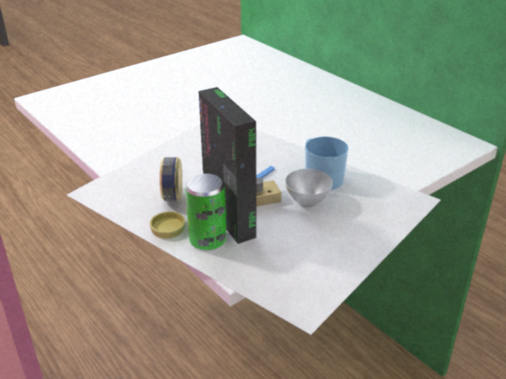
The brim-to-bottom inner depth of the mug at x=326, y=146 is 7.4 cm.
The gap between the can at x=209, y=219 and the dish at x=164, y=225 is 1.7 cm.
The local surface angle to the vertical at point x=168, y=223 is 90 degrees.
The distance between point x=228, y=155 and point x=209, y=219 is 11.2 cm.
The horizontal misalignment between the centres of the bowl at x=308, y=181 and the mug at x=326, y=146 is 8.9 cm.
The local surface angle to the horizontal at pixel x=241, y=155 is 90 degrees.
